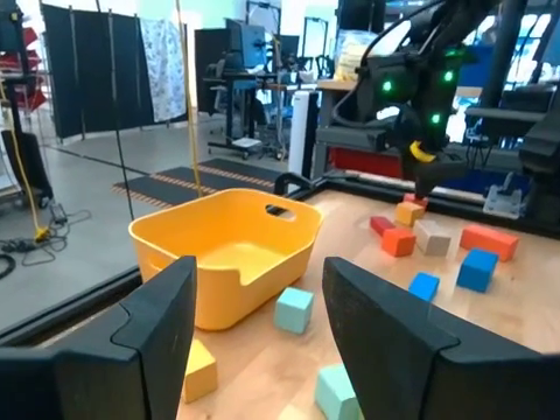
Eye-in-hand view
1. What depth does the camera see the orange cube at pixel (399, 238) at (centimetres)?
51.0 centimetres
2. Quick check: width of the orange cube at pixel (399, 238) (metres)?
0.042 metres
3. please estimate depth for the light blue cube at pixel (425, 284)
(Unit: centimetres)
42.7 centimetres
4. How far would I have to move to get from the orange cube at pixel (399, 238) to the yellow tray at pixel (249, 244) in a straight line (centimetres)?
20.4 centimetres
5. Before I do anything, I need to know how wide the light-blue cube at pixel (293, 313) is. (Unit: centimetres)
3.3 centimetres
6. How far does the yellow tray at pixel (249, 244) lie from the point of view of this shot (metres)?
0.526 metres
